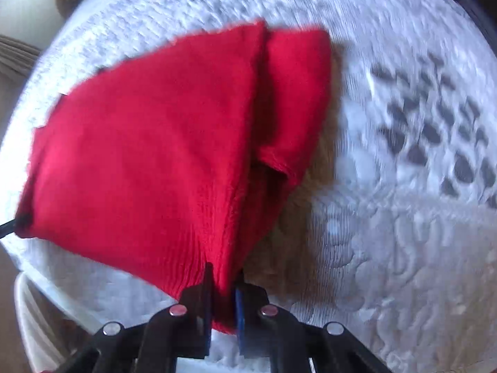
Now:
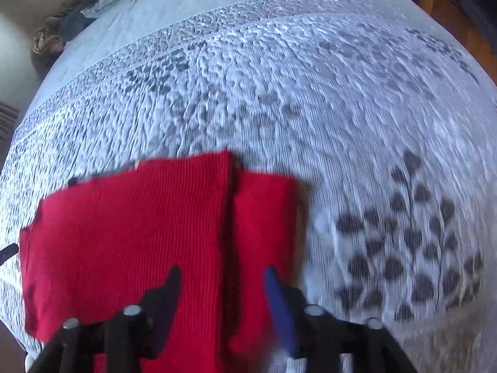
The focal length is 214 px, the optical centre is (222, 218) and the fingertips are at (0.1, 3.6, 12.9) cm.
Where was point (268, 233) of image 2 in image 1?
[304, 67]
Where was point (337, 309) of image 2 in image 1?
[382, 148]
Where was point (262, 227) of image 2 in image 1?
[298, 61]
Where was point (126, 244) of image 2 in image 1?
[151, 105]
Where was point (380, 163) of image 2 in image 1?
[405, 48]
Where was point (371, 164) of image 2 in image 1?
[397, 46]
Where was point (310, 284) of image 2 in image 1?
[350, 115]
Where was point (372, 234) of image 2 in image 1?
[406, 92]
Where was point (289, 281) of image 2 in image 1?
[328, 105]
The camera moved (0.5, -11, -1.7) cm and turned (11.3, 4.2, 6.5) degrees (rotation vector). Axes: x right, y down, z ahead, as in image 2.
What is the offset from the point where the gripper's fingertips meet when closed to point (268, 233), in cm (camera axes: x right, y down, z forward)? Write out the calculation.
In image 1: (304, 67)
Lens distortion: too large to triangulate
Depth ≈ 17.3 cm
Right of the camera = (x − centre x) × depth / focal length = (268 − 222) × 17.3 / 214 = 3.7 cm
Down from the camera = (y − centre y) × depth / focal length = (233 − 218) × 17.3 / 214 = 1.2 cm
From the fingertips = (right, down, depth) − fingertips = (3.7, 1.2, 17.3) − (0.1, 3.6, 12.9) = (3.6, -2.4, 4.4) cm
Between the fingers? no
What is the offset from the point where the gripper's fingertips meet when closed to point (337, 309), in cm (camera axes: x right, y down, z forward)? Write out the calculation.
In image 1: (382, 148)
Lens distortion: too large to triangulate
Depth ≈ 14.5 cm
Right of the camera ≈ 9.3 cm
Down from the camera ≈ 7.4 cm
From the fingertips = (right, down, depth) − fingertips = (9.3, 7.4, 14.5) − (0.1, 3.6, 12.9) = (9.2, 3.8, 1.6) cm
Between the fingers? no
